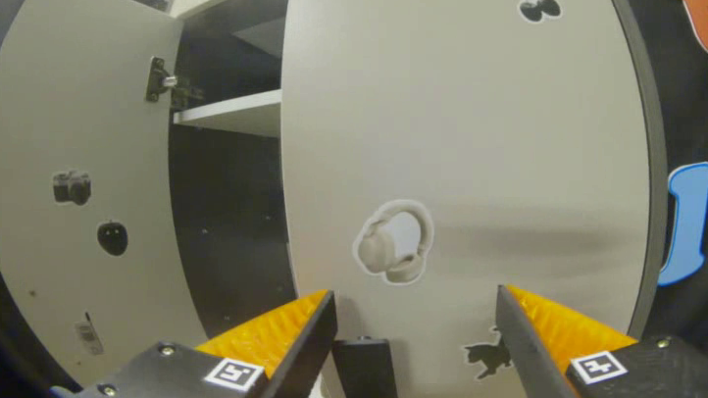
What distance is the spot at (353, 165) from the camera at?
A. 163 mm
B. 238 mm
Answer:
A. 163 mm
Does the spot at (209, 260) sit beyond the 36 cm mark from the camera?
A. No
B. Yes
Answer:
B. Yes
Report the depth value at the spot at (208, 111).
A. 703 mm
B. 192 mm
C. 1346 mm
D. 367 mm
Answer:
D. 367 mm
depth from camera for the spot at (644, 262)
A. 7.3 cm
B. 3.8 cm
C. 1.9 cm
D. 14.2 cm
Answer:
D. 14.2 cm
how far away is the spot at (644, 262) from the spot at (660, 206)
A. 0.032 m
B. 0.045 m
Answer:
B. 0.045 m
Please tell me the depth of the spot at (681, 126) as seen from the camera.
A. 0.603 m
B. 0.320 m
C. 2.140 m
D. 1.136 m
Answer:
B. 0.320 m
